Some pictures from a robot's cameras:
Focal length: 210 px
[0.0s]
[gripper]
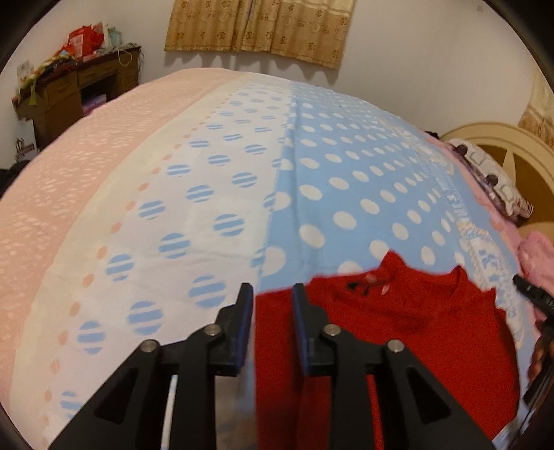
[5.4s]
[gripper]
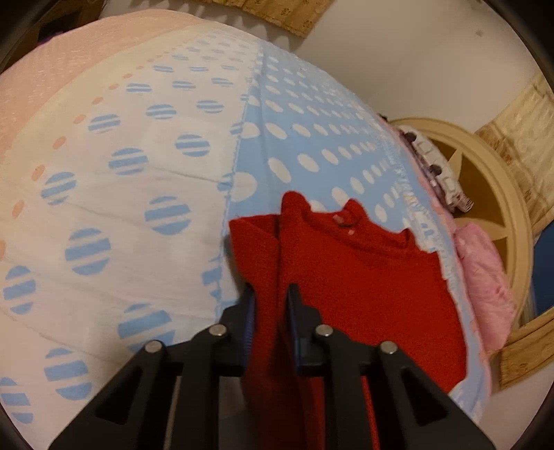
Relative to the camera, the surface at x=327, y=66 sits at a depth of 138.9 cm.
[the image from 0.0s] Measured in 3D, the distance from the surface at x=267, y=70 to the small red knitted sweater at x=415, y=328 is 193.5 cm.
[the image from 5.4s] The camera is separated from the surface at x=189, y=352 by 6.3 cm.
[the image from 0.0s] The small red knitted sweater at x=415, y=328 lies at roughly 15.3 cm from the camera.
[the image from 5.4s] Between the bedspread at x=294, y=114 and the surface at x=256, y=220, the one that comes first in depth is the surface at x=256, y=220.
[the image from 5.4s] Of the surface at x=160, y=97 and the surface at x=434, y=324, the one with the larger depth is the surface at x=434, y=324.
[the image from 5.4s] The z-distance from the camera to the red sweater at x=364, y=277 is 17.8 cm.
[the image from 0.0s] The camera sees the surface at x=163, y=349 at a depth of 6.8 cm.
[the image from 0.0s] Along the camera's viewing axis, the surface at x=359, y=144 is 40.7 cm out.
